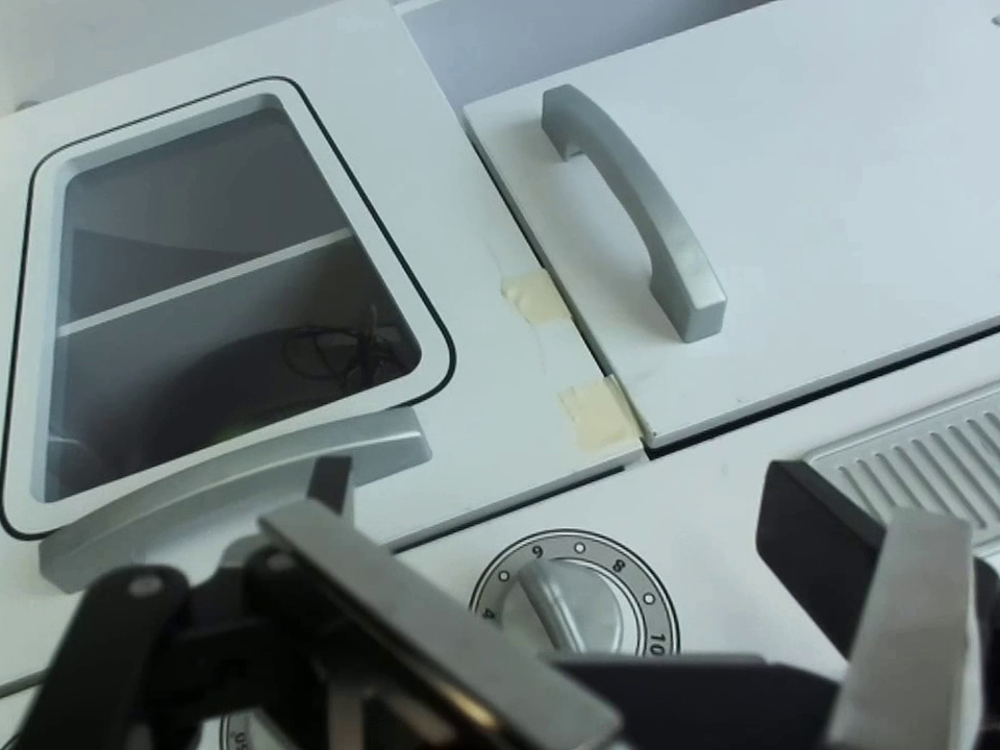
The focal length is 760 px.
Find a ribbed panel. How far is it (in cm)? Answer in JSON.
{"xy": [996, 447], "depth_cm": 22.2}
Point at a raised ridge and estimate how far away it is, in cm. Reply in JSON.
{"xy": [552, 605], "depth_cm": 20.8}
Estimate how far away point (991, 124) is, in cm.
27.9
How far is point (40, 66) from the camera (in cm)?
37.4
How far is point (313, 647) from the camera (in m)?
0.10
